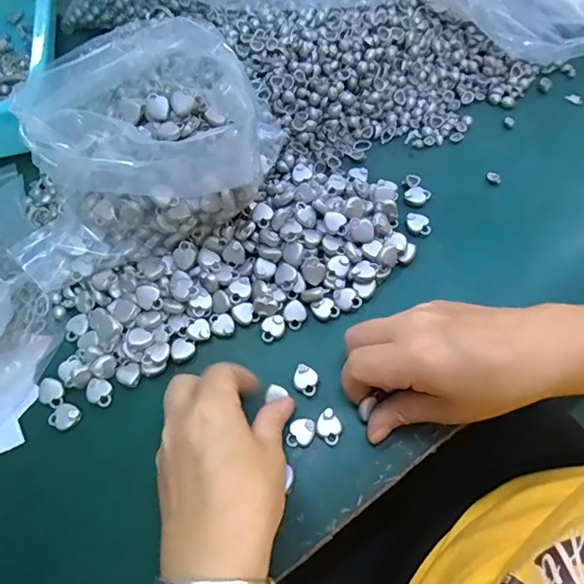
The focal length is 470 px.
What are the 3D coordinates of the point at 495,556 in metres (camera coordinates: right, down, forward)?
(0.112, 0.146, 0.260)

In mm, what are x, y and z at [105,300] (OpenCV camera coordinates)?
(-136, 6, 344)

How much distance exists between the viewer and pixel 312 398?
1.030 ft

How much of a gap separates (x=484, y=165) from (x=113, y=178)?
0.950 ft

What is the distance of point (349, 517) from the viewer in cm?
28.4

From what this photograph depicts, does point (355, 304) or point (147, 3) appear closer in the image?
point (355, 304)

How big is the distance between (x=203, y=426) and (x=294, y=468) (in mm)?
83

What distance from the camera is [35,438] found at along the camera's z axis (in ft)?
1.020

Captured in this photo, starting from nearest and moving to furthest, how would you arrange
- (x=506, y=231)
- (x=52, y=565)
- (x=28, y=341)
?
(x=52, y=565) < (x=28, y=341) < (x=506, y=231)

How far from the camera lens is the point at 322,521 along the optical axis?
0.282 m

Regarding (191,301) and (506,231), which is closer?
(191,301)

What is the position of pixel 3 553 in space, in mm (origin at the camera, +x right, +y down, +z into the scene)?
(-171, 155, 281)

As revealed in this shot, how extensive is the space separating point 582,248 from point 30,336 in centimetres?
41.3

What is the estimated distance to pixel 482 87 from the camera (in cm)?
42.2

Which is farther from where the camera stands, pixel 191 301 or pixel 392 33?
pixel 392 33

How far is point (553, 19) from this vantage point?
38.5cm

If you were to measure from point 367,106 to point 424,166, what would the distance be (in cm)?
7.4

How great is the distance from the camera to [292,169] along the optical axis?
1.285 ft

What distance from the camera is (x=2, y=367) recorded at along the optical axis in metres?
0.326

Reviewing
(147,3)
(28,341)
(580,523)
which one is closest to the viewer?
(580,523)

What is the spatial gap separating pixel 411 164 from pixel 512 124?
9.6cm

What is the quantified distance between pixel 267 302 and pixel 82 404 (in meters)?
0.142

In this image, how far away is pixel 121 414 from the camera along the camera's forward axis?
317 mm
